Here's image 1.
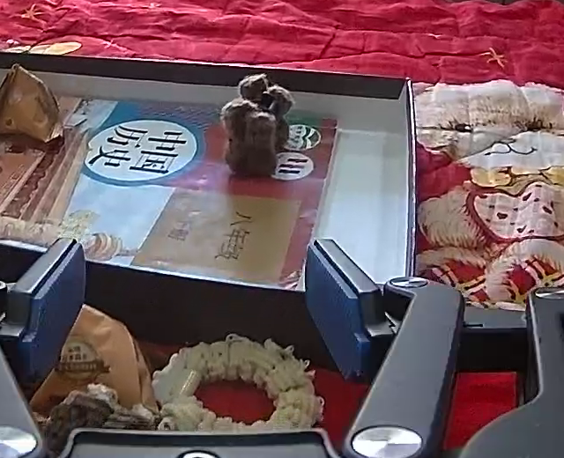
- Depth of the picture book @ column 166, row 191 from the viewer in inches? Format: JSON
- {"result_in": 14.7}
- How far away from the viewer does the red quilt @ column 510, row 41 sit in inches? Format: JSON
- {"result_in": 22.5}
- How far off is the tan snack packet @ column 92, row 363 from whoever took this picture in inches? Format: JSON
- {"result_in": 9.2}
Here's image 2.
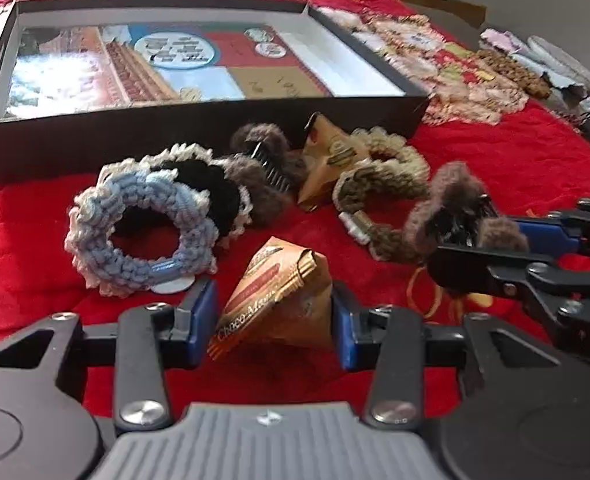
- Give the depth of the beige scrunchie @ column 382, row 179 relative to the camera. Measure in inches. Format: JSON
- {"result_in": 9.8}
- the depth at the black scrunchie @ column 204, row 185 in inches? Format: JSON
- {"result_in": 7.6}
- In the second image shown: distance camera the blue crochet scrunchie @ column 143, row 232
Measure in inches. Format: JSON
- {"result_in": 8.3}
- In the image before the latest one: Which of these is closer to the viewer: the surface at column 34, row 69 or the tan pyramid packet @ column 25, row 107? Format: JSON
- {"result": "tan pyramid packet @ column 25, row 107"}
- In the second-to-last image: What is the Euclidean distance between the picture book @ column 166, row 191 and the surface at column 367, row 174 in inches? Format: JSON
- {"result_in": 4.6}
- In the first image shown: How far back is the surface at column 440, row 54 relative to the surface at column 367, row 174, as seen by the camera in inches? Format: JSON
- {"result_in": 6.2}
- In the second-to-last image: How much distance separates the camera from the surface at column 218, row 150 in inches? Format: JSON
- {"result_in": 16.1}
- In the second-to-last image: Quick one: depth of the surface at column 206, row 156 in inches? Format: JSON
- {"result_in": 15.9}
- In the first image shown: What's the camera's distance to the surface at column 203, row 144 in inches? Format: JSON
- {"result_in": 16.3}
